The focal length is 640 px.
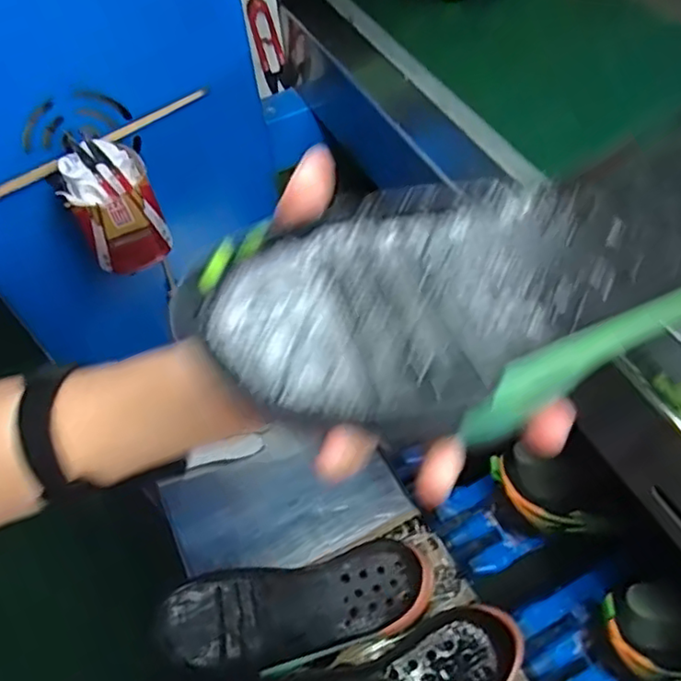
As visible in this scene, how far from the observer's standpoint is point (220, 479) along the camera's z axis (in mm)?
712

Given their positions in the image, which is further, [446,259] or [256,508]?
[256,508]

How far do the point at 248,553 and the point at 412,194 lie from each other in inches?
19.56

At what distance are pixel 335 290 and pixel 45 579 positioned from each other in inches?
16.96

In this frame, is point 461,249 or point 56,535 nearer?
point 461,249

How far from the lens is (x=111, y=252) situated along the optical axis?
0.525 m

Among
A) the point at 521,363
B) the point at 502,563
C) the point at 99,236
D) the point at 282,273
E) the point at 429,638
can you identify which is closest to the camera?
the point at 521,363

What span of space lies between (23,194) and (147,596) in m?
0.366

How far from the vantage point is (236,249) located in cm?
25.9

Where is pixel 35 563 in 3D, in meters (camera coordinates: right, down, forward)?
(-0.254, 0.186, 0.536)

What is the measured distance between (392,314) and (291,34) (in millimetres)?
413

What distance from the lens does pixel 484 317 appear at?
258mm

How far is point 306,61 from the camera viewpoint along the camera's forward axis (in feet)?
1.960

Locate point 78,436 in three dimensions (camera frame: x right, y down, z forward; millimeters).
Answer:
(-138, 51, 339)

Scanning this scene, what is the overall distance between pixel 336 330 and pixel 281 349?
0.077ft

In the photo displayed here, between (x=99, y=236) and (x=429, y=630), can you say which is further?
(x=429, y=630)

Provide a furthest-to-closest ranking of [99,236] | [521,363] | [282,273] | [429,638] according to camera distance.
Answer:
[429,638] > [99,236] > [282,273] > [521,363]

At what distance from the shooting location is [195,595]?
60.1cm

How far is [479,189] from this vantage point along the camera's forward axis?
0.272 metres

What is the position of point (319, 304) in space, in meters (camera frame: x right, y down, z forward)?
(-0.008, -0.015, 0.263)

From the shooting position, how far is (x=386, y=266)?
27.3cm

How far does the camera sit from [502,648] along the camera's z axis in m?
0.571
